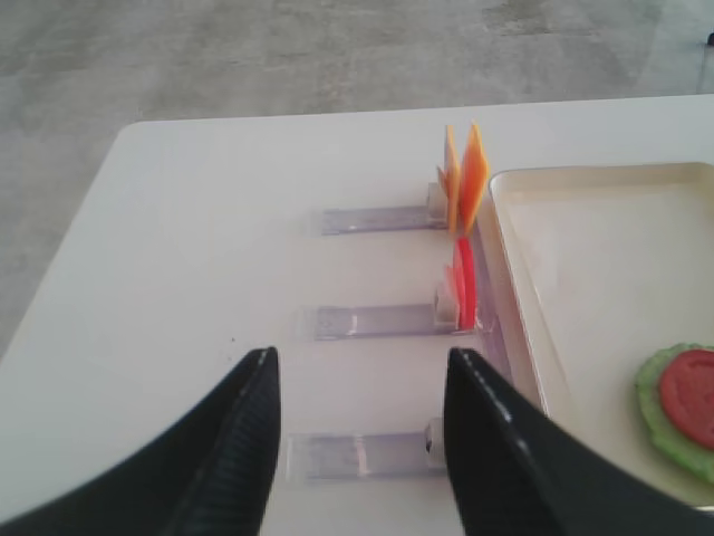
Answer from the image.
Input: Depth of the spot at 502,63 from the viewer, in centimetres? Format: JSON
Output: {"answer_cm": 227.7}
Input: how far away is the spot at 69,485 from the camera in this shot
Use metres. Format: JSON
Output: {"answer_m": 0.421}
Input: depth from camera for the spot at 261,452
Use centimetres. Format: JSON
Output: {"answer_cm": 10.2}
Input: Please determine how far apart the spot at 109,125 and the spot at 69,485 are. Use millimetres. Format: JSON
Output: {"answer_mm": 1986}
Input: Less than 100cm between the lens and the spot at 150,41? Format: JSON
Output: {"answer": false}
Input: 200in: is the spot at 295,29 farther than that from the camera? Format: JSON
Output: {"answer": false}
